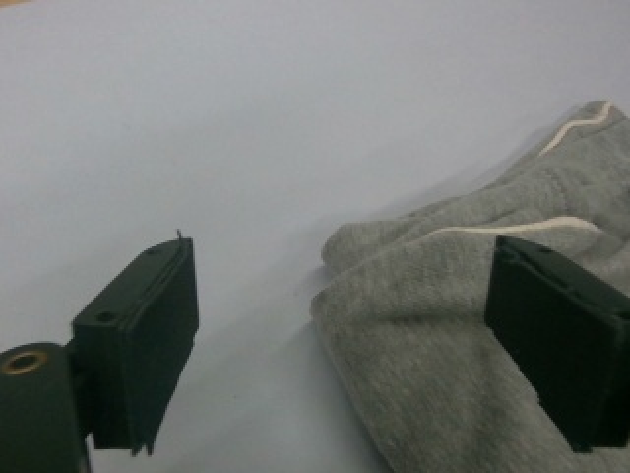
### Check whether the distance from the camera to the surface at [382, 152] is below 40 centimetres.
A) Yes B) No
A

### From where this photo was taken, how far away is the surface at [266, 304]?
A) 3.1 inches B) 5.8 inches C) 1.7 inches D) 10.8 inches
B

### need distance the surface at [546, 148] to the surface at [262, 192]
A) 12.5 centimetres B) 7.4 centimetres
A

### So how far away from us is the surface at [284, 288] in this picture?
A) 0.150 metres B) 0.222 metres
A

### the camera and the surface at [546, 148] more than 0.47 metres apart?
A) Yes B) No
B

